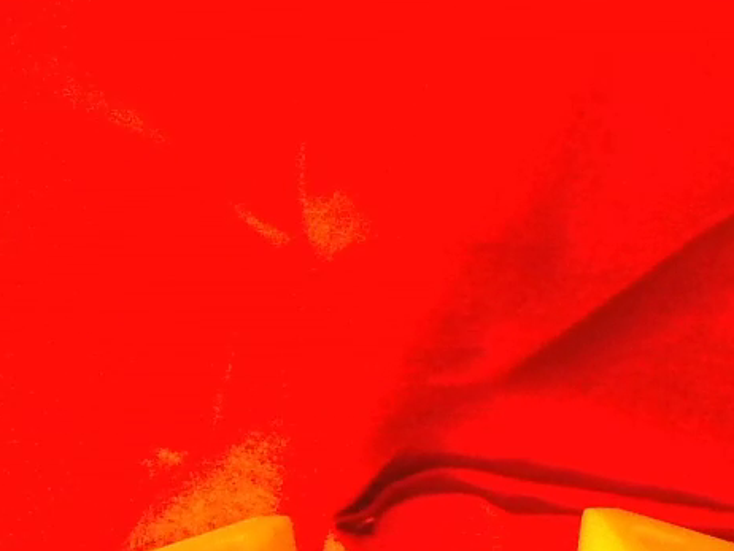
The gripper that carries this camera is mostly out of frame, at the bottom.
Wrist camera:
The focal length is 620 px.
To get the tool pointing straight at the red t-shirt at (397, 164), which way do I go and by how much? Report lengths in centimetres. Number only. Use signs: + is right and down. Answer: [-0.8, -4.2]
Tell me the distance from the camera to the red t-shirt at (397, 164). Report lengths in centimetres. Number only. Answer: 13.7
